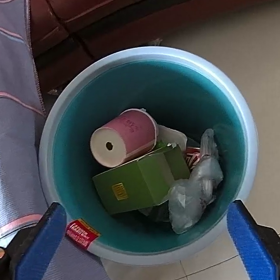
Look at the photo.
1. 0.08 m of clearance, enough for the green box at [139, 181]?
Yes
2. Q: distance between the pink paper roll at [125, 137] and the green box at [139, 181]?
About 0.058 m
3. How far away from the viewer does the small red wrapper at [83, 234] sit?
About 0.223 m
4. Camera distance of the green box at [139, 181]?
About 0.282 m
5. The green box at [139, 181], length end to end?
About 0.131 m
